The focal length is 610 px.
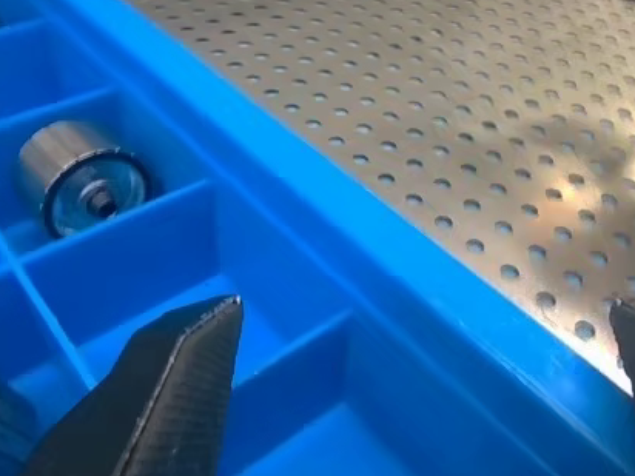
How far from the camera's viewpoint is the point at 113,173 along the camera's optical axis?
174 mm

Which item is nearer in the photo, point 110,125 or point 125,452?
point 125,452

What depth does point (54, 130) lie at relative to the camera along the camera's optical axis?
0.178 meters

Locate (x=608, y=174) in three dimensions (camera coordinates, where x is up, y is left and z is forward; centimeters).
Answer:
(2.5, -11.4, 23.3)

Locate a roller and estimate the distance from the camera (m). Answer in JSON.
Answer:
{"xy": [85, 174], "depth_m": 0.171}

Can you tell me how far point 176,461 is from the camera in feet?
0.236

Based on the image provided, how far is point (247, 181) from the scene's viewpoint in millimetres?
148

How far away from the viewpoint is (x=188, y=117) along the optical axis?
0.163 meters

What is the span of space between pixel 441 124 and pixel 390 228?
0.139 metres

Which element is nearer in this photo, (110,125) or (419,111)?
(110,125)

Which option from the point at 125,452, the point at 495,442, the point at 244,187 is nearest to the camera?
the point at 125,452

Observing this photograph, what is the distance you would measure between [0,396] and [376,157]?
14.8 cm

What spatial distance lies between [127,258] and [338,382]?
0.201 ft

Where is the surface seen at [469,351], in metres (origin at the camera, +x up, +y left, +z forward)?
(-0.020, -0.027, 0.106)

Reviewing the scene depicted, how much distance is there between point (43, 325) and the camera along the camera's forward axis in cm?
13.5

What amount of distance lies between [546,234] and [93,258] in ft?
0.472

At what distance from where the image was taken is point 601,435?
9.1cm

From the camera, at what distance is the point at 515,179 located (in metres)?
0.226
